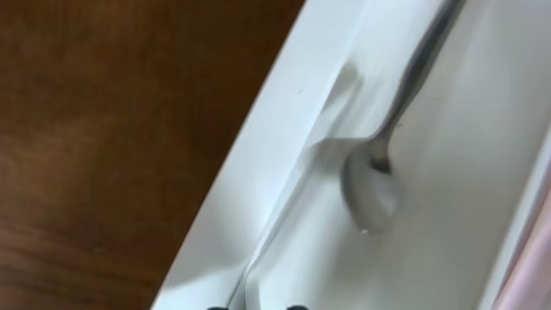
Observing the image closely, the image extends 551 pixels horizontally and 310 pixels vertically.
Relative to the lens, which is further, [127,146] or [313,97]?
[127,146]

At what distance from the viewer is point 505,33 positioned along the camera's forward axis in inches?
7.02

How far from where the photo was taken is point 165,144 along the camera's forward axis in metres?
0.16

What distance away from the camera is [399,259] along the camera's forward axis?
16.6cm

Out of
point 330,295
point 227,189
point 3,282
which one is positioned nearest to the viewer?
point 227,189

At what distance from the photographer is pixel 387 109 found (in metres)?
0.18

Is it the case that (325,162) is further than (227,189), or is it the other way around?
(325,162)

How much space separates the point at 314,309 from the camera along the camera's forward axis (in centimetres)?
16.9

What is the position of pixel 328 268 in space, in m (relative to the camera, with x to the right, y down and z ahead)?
(0.021, 0.045, 0.171)

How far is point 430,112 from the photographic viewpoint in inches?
7.32

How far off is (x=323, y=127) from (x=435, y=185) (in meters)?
0.05

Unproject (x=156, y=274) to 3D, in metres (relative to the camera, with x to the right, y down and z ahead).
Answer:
(-0.043, 0.043, 0.155)

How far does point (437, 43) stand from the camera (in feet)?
0.62

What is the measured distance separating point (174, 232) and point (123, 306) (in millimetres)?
31

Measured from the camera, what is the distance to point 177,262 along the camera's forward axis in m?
0.11

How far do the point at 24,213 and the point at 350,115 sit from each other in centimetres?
12.5

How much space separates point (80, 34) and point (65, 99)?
0.02 meters

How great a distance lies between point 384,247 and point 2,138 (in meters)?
0.14

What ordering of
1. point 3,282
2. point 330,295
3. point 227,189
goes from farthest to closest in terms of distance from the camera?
point 330,295, point 3,282, point 227,189

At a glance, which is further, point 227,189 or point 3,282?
point 3,282

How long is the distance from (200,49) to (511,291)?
0.551 feet

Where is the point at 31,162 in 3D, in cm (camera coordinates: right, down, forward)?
(-8.4, 0.3, 14.7)

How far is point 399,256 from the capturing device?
0.17 metres
